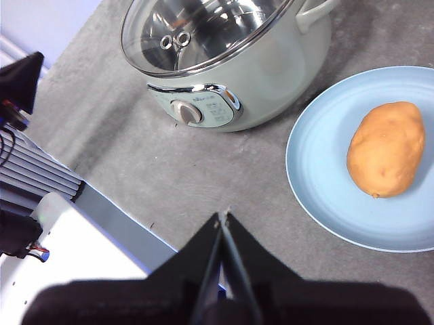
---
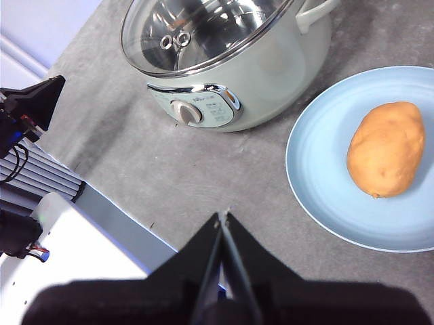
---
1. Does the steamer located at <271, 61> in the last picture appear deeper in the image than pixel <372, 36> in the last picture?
No
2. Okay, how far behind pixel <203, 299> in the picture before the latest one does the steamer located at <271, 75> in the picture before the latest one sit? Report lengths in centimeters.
About 24.3cm
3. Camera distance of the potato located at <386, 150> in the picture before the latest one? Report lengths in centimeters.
About 26.8cm
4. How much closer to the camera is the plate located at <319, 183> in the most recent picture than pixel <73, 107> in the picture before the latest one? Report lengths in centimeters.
30.1cm
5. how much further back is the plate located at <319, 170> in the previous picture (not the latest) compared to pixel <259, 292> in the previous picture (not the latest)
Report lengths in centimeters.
About 27.3cm
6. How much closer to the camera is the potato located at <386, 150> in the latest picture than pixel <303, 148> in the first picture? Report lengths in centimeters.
9.0cm
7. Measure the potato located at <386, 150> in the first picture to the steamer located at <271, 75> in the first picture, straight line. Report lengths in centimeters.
About 13.5cm
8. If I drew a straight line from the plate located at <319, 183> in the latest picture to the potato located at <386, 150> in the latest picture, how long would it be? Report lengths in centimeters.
About 8.5cm
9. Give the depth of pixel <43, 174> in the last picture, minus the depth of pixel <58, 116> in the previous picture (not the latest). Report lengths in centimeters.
85.5cm
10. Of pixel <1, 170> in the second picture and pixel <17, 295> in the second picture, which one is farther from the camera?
Pixel <1, 170> in the second picture
